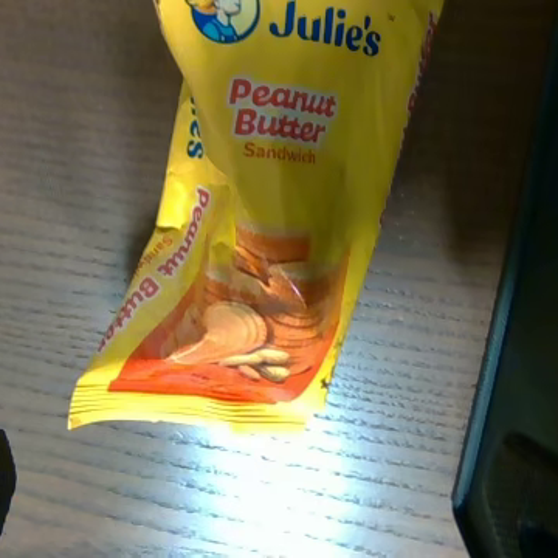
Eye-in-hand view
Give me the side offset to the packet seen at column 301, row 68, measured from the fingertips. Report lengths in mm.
11 millimetres to the right

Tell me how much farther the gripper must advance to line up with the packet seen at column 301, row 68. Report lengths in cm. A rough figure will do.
3 centimetres

